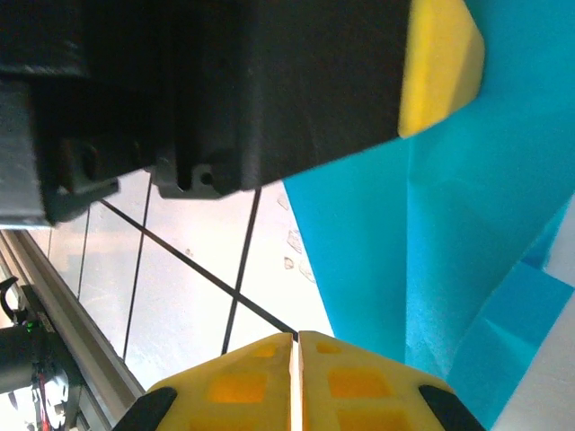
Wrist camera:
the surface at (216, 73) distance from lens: 77 millimeters
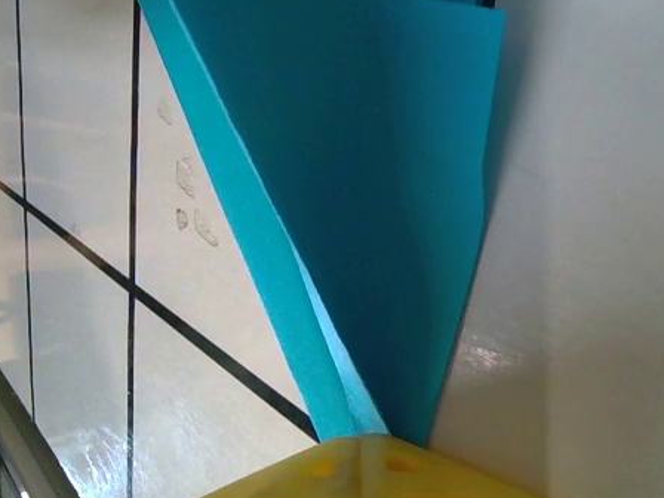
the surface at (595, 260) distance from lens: 66 millimeters
